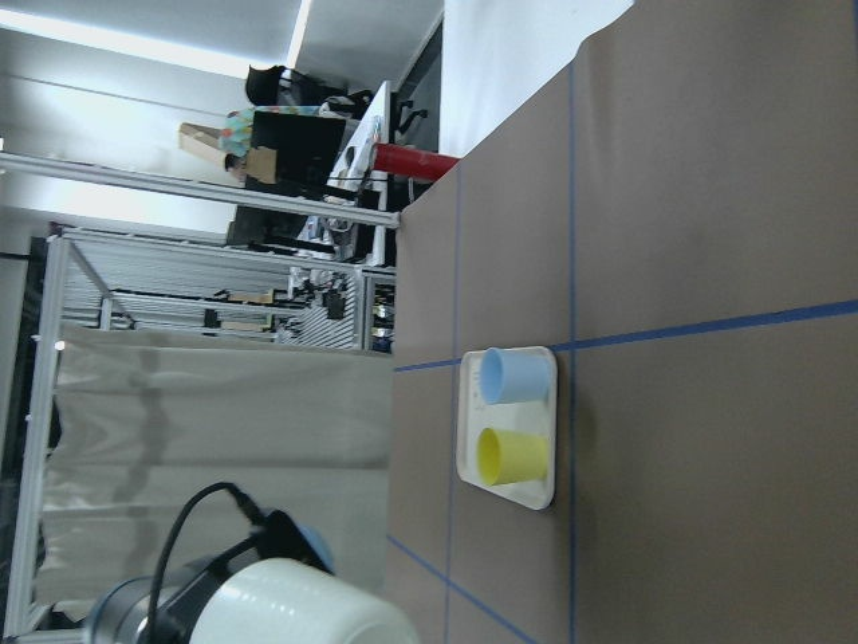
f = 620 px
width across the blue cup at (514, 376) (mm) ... 65
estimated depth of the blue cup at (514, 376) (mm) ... 798
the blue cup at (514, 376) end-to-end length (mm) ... 96
